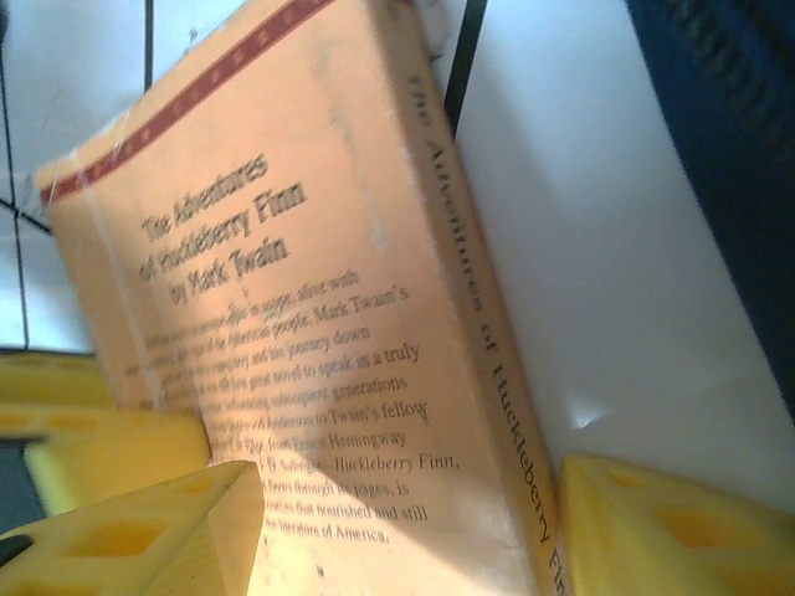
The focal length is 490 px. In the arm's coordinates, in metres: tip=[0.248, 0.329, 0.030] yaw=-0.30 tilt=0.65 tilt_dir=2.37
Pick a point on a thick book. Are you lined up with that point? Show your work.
Thick book: at (268, 236)
Going straight down, the gripper lands at: (408, 484)
Offset right in the image ≈ -0.028 m
Offset up in the image ≈ 0.047 m
Image right, in the arm's axes = (cos(yaw), sin(yaw)) = (cos(-0.30), sin(-0.30)) = (0.955, -0.296)
Image up, in the arm's axes = (-sin(yaw), cos(yaw)) = (0.296, 0.955)
Move = offset right · image right + offset up · image up = -0.028 · (0.955, -0.296) + 0.047 · (0.296, 0.955) = (-0.013, 0.053) m
Target = tip + move = (0.248, 0.329) + (-0.013, 0.053) = (0.235, 0.382) m
Length of the move = √((-0.013)² + 0.053²) = 0.055 m
Lined up (within 0.02 m)? 0.055 ≥ 0.02, so no
